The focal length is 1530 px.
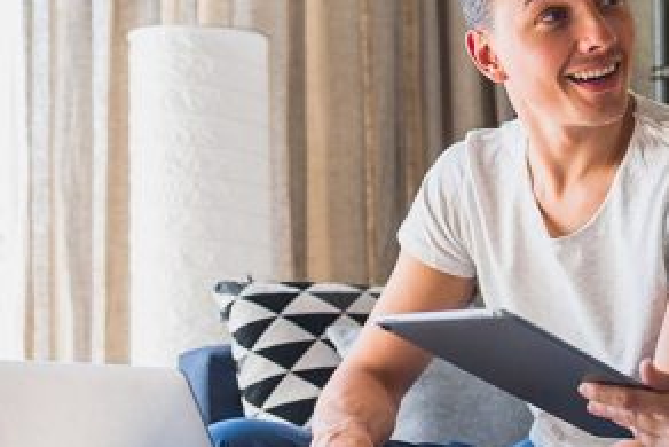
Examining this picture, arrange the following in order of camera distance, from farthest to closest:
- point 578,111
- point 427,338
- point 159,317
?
point 159,317 > point 578,111 > point 427,338

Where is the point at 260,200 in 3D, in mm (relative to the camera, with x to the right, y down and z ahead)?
(-139, -43, 2899)

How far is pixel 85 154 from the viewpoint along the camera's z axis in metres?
3.13

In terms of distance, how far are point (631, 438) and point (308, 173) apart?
144 cm

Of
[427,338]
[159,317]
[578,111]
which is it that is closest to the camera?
[427,338]

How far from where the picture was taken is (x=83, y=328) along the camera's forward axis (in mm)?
3093

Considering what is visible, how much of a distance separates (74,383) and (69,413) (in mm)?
34

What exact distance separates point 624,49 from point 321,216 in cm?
119

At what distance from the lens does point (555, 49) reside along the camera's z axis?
220 centimetres

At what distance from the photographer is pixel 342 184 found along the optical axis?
3.29 metres

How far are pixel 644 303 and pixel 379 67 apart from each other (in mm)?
1397

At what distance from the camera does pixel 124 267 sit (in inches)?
123

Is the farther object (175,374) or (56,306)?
(56,306)

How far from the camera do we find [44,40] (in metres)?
3.09

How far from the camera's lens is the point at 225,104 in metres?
2.86

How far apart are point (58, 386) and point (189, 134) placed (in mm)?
1401

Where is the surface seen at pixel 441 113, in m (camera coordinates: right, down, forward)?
(0.24, -0.25, 3.41)

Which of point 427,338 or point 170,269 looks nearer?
point 427,338

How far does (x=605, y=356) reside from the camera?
212cm

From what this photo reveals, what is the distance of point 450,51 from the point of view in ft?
11.2

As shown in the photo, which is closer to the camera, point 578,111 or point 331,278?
point 578,111

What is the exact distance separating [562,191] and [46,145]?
126 centimetres

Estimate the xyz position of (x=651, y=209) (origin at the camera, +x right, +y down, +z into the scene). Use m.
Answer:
(0.43, -0.02, 2.06)
